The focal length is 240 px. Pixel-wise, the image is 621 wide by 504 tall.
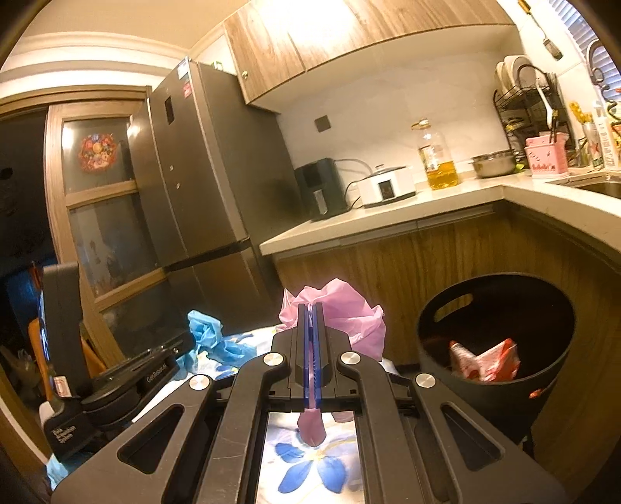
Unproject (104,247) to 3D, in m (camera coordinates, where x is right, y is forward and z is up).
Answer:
(-1.166, 1.004, 0.035)

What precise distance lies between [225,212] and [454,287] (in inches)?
32.62

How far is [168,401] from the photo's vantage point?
54 millimetres

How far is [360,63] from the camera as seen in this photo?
35.87 inches

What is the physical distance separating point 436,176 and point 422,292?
1.770ft

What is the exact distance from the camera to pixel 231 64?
102.3 centimetres

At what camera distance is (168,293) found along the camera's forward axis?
1.319 metres

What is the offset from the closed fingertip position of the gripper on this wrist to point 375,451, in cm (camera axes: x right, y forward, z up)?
(1.5, -8.8, -1.1)

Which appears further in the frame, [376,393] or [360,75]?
[360,75]

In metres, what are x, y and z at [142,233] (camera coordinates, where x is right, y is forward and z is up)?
(-1.054, 1.251, 0.128)

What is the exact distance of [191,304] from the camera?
1218mm

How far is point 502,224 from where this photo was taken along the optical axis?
61.7 cm

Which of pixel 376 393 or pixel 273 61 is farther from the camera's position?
pixel 273 61

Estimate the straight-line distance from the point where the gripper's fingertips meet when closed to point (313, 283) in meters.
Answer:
0.873

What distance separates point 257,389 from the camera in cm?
6.4

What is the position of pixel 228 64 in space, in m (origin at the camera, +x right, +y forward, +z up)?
(-0.472, 1.026, 1.113)

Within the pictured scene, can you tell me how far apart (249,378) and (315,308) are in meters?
0.059

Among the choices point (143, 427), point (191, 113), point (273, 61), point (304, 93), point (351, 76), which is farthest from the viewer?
point (304, 93)

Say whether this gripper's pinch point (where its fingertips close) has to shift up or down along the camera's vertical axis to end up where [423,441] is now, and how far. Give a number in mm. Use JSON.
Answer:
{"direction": "down", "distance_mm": 18}

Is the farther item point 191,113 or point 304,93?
point 304,93

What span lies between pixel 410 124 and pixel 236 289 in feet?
4.041

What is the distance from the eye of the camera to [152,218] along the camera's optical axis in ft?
3.778

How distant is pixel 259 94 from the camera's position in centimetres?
102.2

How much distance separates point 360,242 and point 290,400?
0.822m

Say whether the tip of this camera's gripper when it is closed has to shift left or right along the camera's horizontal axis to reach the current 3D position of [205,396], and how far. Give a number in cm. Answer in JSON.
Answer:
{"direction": "left", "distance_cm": 3.3}

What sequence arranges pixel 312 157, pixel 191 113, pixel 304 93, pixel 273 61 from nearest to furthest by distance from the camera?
pixel 191 113
pixel 273 61
pixel 304 93
pixel 312 157

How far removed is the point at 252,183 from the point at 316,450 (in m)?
1.047
